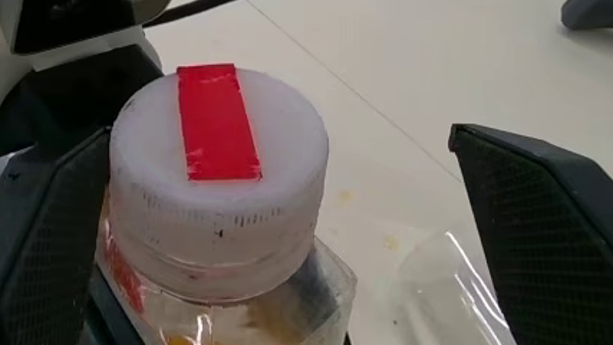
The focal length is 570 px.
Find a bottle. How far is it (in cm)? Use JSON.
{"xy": [220, 270], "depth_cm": 9.8}
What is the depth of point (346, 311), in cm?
12.3
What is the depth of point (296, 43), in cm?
45.6
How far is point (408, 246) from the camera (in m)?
0.31
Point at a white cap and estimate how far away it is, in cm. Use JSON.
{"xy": [216, 242], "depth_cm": 9.4}
